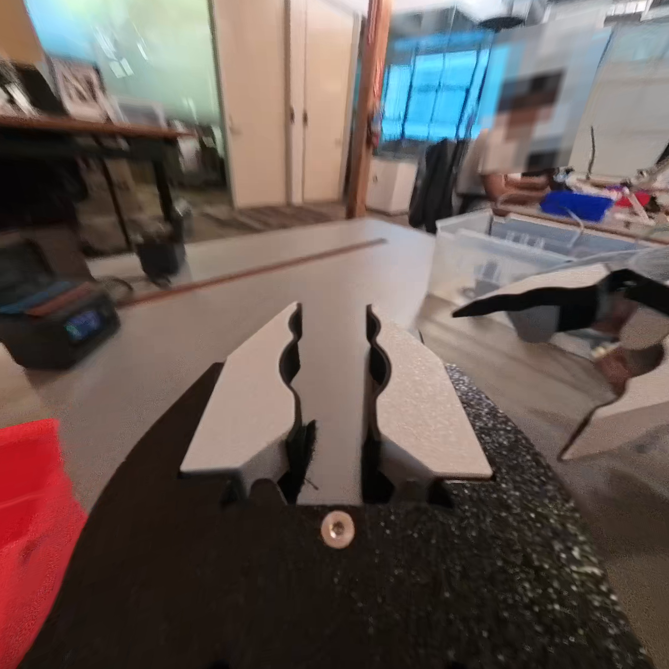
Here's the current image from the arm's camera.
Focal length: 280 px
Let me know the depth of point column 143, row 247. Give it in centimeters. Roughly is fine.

Measured from the camera, point column 143, row 247 is 38 cm away.

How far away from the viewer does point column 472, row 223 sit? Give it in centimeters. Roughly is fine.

In camera coordinates, point column 472, row 223 has a depth of 44 cm.

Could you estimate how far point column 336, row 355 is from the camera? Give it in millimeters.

From the lens, point column 336, row 355 is about 288 mm away.

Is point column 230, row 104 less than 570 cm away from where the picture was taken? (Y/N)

Y

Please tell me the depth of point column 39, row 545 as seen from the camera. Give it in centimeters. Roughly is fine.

From where the picture was taken, point column 39, row 545 is about 7 cm away.

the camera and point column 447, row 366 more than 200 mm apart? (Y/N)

N

